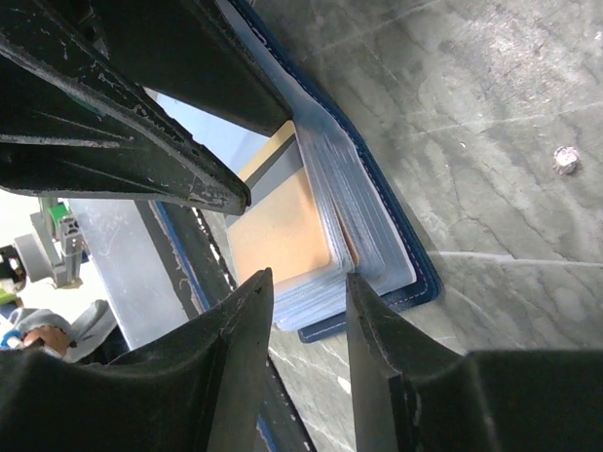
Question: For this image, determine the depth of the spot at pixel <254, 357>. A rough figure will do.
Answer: 11 centimeters

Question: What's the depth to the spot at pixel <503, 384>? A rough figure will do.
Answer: 3 centimeters

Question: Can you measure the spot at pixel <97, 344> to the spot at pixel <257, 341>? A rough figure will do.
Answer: 120 centimeters

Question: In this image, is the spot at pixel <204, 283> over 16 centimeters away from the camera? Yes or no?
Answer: Yes

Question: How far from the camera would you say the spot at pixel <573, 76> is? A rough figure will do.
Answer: 9 centimeters

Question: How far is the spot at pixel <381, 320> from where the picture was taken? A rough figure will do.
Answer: 10 centimeters

